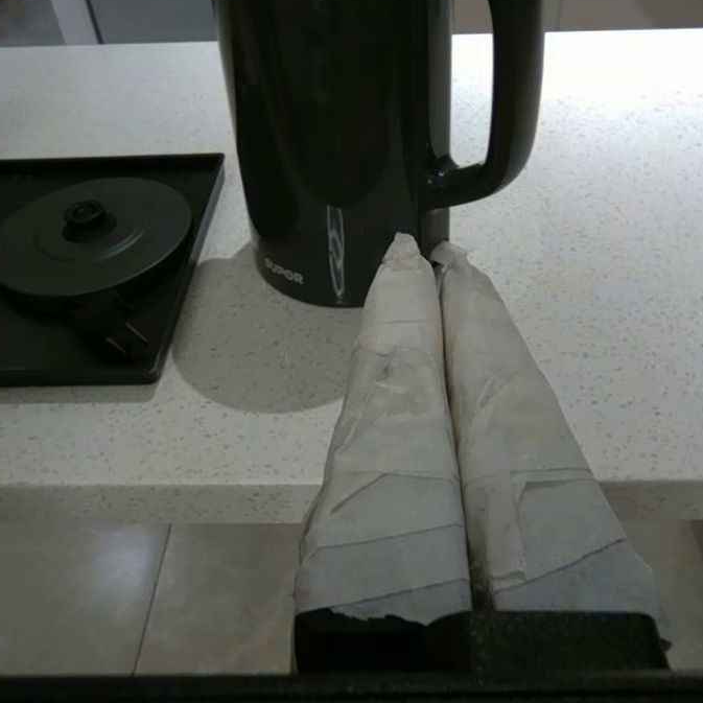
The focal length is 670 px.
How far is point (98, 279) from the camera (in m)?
0.42
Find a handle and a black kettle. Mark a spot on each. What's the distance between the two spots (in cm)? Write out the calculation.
Handle: at (517, 111), depth ≈ 32.1 cm
Black kettle: at (331, 17), depth ≈ 30.8 cm
Difference in the image plane ≈ 9.6 cm
Depth difference = 32.1 - 30.8 = 1.3 cm
Distance = sqrt(difference in the image plane^2 + depth difference^2) = sqrt(9.6^2 + 1.3^2) = 9.7 cm
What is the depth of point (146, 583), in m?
1.20
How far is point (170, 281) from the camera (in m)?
0.44
